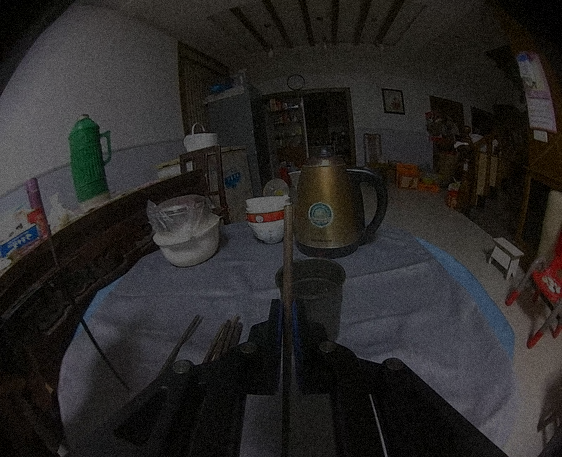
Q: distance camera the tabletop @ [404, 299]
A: 12.5 inches
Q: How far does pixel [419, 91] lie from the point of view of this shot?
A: 117.5 inches
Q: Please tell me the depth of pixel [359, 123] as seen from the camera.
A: 146.5 inches
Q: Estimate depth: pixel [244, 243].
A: 23.0 inches
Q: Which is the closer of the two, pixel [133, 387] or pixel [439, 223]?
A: pixel [133, 387]
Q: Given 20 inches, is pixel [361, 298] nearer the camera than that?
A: yes
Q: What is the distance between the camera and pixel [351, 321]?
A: 11.7 inches
